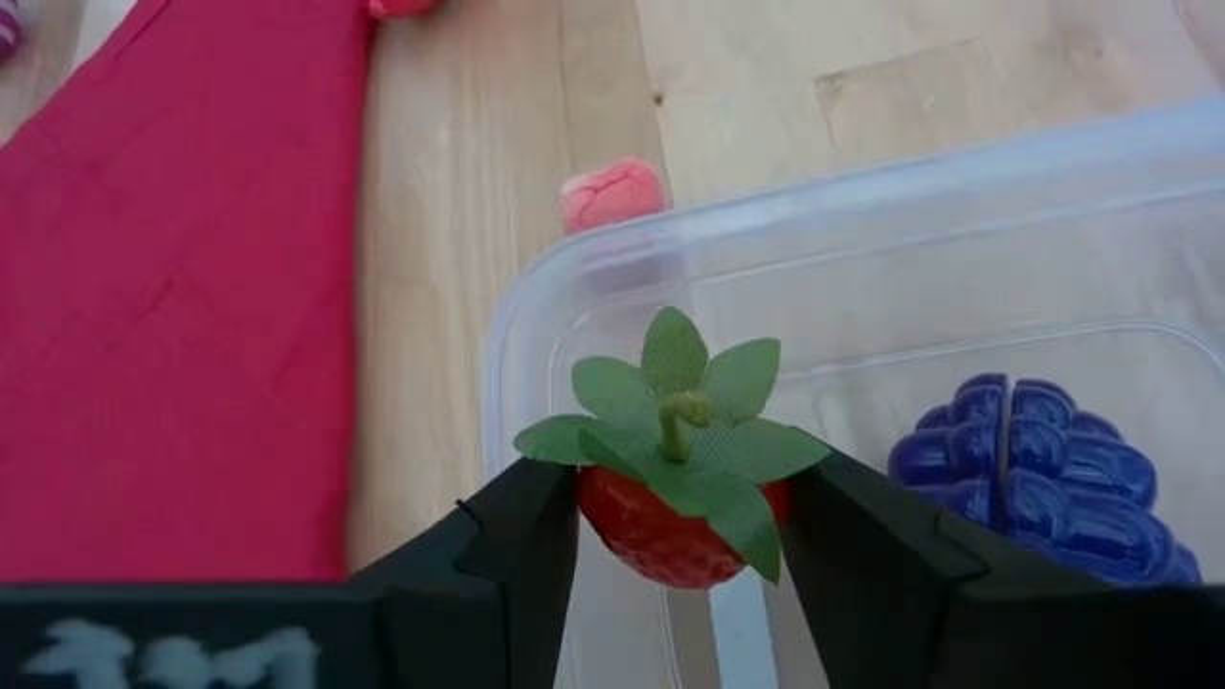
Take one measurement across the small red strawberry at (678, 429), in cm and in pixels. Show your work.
Actual size: about 3.4 cm
Opposite edges: (613, 359), (778, 538)
Size in pixels = sqrt((778 - 613)^2 + (538 - 359)^2) = 243 px
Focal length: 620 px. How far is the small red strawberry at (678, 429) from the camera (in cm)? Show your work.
Depth = focal length * actual size / size in pixels = 620 * 3.4 / 243 = 8.7 cm
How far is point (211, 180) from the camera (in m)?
0.212
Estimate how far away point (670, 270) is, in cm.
12.0
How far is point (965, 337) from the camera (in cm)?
14.9
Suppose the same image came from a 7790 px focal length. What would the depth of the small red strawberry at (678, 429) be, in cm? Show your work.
Depth = focal length * actual size / size in pixels = 7790 * 3.4 / 243 = 109.0 cm
